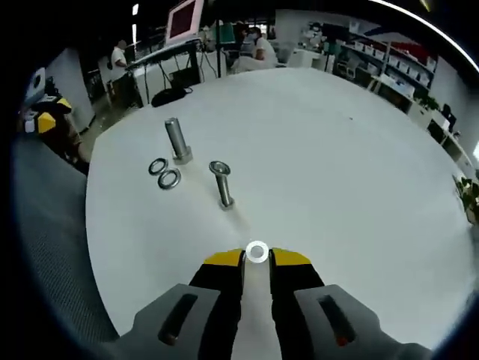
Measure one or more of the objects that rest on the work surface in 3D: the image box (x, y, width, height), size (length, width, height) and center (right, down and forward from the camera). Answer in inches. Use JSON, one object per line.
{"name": "metal bolt", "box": [209, 160, 25, 48], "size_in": [0.6, 0.5, 2.4], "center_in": [-0.6, 0.4, 6.3]}

